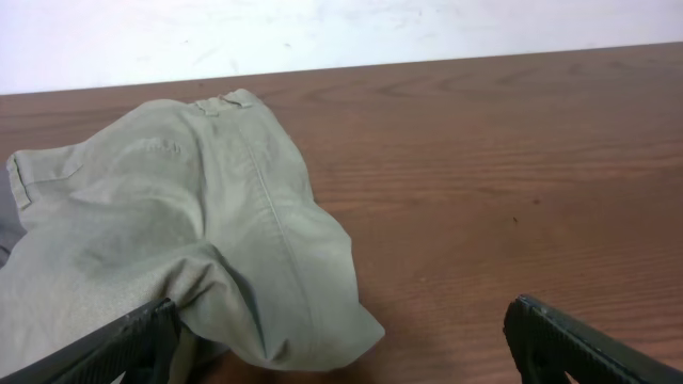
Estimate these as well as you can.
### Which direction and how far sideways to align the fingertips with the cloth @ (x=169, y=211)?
Left: 11.1 cm.

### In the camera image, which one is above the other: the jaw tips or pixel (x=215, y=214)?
Pixel (x=215, y=214).

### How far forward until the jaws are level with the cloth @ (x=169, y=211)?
12.1 cm.

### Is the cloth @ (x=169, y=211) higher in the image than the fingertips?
Yes.

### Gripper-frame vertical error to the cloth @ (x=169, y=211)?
Down: 3.5 cm.

